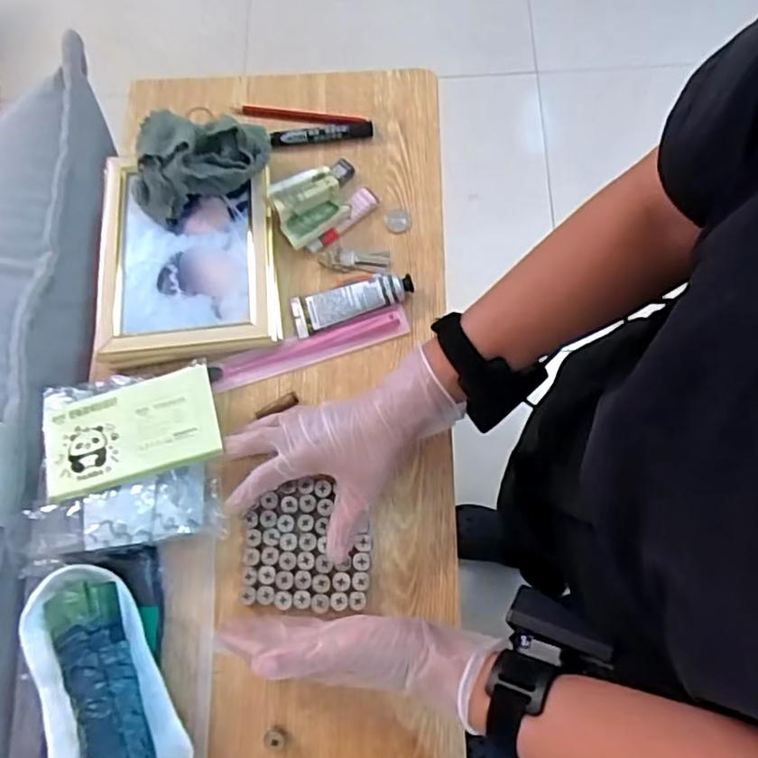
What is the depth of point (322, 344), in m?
0.550
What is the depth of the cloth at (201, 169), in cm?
56.8
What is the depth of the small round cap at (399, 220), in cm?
59.4
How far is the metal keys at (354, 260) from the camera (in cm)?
57.9
